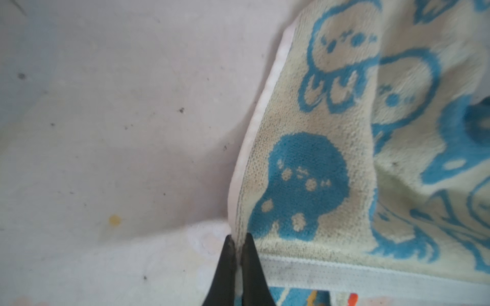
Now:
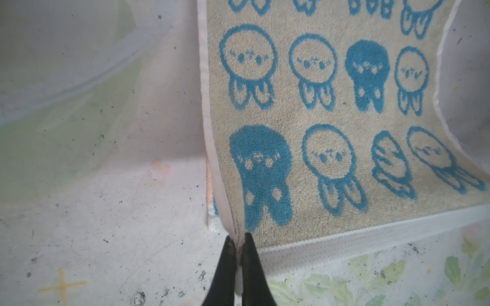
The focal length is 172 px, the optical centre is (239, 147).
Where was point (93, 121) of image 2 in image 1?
out of view
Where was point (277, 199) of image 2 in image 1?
moved
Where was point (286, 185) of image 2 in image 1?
moved
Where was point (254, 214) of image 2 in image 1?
moved
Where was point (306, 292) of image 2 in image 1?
out of view
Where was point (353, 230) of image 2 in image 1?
moved
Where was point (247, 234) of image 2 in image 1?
on the gripper
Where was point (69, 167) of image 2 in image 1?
out of view
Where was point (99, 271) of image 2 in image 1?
out of view
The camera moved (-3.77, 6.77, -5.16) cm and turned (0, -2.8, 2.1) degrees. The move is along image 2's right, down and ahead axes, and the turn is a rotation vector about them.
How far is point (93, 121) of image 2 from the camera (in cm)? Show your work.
Same point in image 1: out of view, so can't triangulate
Estimated depth ≈ 13.3 cm
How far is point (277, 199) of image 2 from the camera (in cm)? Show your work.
Same point in image 1: it moved, so can't triangulate
Estimated depth ≈ 11.7 cm
